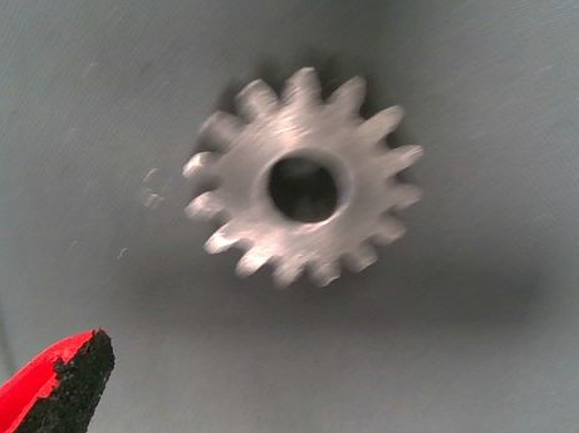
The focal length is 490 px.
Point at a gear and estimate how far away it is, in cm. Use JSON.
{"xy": [302, 128], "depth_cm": 10.2}
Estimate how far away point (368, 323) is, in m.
0.133
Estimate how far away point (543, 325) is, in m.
0.136
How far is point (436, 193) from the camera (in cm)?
11.3
